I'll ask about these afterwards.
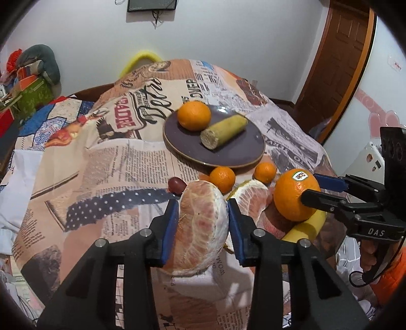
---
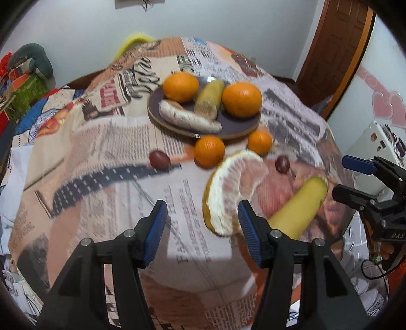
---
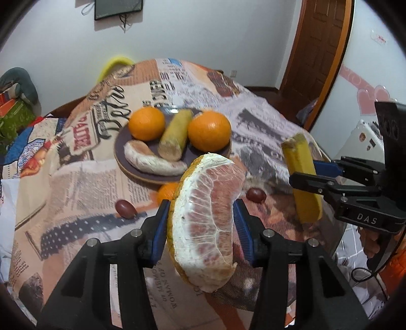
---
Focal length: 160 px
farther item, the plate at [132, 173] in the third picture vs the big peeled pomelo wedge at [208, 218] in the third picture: The plate
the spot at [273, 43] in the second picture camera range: 1332 mm
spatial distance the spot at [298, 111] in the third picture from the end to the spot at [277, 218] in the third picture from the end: 2401 mm
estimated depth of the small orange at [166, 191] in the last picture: 168 mm
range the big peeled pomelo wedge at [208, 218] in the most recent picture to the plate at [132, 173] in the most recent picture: 135 mm
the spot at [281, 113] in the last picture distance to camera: 1647 mm
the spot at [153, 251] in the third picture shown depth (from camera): 67 mm
